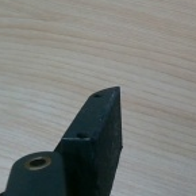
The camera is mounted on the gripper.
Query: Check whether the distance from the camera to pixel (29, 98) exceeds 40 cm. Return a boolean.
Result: False
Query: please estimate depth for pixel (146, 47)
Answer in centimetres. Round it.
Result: About 22 cm.
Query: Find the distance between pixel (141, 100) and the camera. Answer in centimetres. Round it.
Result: About 19 cm.
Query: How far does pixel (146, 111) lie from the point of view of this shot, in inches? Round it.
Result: About 7 in.
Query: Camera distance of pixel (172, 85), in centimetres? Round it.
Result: About 19 cm.
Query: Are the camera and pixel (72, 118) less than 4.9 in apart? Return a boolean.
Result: False
